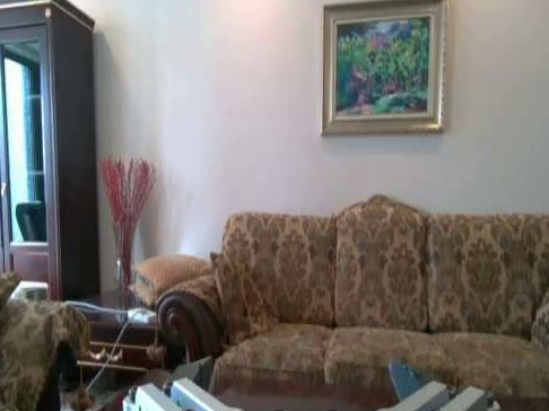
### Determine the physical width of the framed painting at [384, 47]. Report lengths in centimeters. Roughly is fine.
78 centimeters or so.

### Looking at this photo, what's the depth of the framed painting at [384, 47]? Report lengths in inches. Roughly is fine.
96 inches or so.

